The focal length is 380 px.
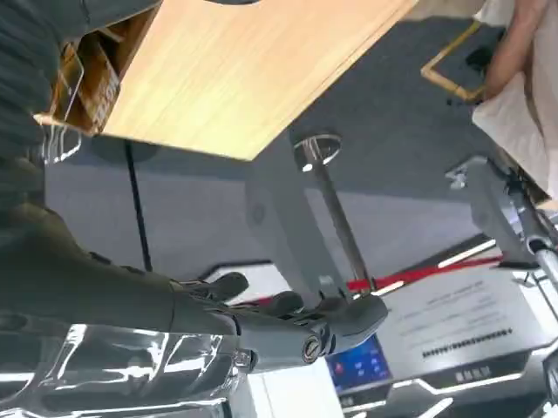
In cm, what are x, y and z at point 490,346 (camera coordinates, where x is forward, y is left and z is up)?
(629.5, -364.8, -236.9)

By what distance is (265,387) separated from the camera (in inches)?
132.46

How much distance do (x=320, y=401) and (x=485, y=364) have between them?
13.781ft

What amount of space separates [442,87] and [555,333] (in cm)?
585.9

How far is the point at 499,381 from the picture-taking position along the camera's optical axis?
6.16m

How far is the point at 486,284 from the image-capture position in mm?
6449

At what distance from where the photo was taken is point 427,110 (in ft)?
7.46

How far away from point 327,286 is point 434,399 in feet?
21.79

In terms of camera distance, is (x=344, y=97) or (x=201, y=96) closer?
(x=201, y=96)

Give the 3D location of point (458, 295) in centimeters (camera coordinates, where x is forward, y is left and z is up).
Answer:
(666.1, -324.6, -157.0)

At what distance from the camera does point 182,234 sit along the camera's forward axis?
2.79 m

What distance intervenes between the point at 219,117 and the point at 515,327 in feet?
23.77

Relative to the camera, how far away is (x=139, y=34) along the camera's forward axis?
251 mm

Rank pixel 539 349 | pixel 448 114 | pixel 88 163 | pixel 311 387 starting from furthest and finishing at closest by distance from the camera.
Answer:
1. pixel 539 349
2. pixel 311 387
3. pixel 448 114
4. pixel 88 163

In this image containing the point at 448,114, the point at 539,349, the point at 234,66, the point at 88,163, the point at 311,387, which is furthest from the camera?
the point at 539,349

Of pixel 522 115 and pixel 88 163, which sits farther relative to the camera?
pixel 88 163

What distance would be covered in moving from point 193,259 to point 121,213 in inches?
47.19

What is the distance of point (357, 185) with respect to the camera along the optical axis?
118.56 inches

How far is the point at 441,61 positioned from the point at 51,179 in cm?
196.7

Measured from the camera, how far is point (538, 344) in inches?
234.21

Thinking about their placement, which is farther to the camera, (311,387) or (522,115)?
(311,387)

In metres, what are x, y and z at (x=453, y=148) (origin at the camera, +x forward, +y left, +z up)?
(2.906, -1.376, 0.478)

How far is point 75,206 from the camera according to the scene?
203.0 centimetres
